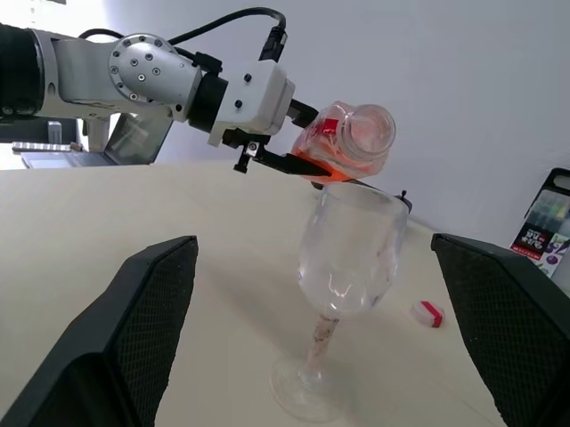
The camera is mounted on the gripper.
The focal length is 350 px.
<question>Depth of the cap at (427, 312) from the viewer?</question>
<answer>about 16.0 inches</answer>
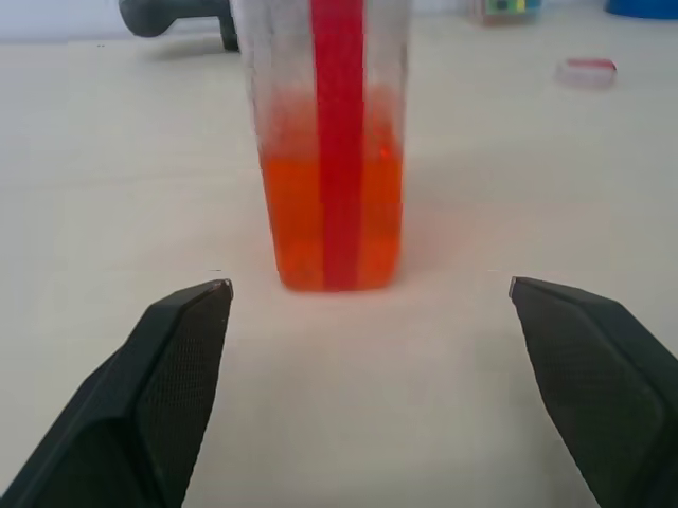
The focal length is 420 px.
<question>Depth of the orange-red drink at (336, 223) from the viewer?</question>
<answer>about 5.0 inches</answer>
